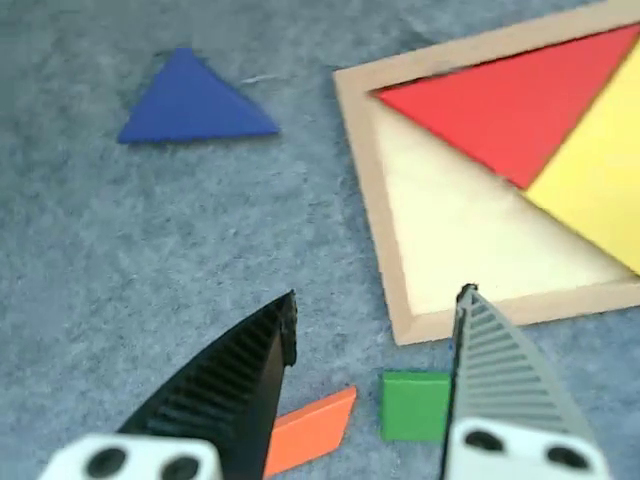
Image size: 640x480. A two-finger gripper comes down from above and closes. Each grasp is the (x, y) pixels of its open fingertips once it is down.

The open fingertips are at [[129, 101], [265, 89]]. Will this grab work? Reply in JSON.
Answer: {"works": false, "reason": "slips"}

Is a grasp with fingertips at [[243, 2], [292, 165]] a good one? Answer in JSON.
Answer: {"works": false, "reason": "slips"}

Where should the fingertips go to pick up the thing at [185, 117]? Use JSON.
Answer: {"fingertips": [[185, 17], [207, 164]]}

